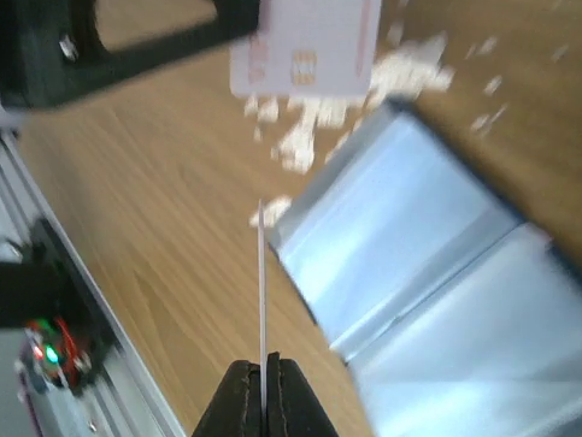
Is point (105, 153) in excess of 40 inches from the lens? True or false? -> False.
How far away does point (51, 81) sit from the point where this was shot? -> 5.7 inches.
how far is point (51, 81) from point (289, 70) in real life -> 3.2 inches.
